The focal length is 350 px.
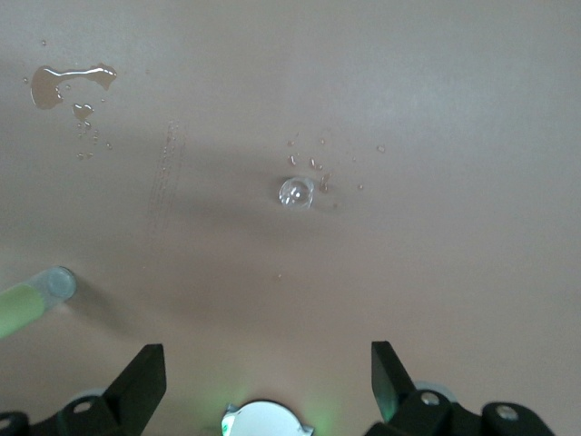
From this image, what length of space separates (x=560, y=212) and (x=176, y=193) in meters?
0.64

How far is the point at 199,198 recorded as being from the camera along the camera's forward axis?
0.63 metres

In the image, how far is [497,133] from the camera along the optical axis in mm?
538

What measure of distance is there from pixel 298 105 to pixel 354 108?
9.0cm

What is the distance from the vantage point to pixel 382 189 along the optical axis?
582 mm

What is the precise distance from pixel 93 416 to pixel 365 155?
529 millimetres

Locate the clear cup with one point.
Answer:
(295, 193)

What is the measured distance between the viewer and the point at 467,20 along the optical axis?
0.50 meters

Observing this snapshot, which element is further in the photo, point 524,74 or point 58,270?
point 58,270

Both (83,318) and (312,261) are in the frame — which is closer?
(312,261)

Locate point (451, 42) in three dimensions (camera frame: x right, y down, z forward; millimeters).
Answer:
(235, -262, 514)

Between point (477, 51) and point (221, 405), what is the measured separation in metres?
0.80

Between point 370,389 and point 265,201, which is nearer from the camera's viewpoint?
point 265,201

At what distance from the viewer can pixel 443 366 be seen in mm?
653

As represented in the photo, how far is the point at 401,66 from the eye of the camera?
531 millimetres

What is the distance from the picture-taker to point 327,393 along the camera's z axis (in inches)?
27.60

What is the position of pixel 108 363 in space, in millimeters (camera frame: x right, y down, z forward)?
(-400, 313, 756)

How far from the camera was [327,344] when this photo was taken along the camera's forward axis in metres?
0.67
